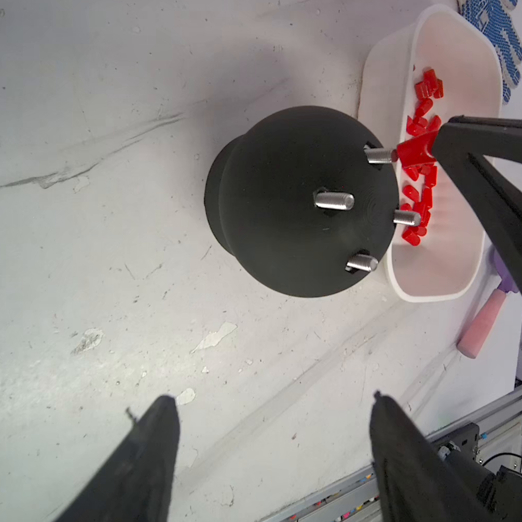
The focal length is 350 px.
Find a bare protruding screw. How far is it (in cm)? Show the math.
Pixel: (328, 200)
Endpoints: (314, 199), (354, 202)
Apparent span = √((354 − 314)² + (202 − 199)²) = 40 px
Physical span ≈ 2.0 cm
Distance = focal length × physical span ÷ apparent span = 350 × 2.0 ÷ 40 = 17.5 cm
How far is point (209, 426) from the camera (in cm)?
28.0
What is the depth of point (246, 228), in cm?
19.6
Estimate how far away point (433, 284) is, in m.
0.363
